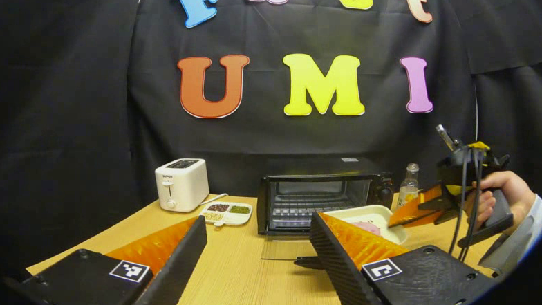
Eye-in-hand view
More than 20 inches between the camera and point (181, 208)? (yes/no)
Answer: Yes
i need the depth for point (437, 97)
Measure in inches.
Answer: About 29.9 inches from the camera.
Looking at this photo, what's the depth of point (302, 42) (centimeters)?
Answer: Point (302, 42) sits about 80.8 centimeters away.
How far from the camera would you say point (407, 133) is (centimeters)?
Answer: That's 80.7 centimeters.
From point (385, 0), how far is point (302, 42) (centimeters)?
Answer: My estimate is 55.4 centimeters.
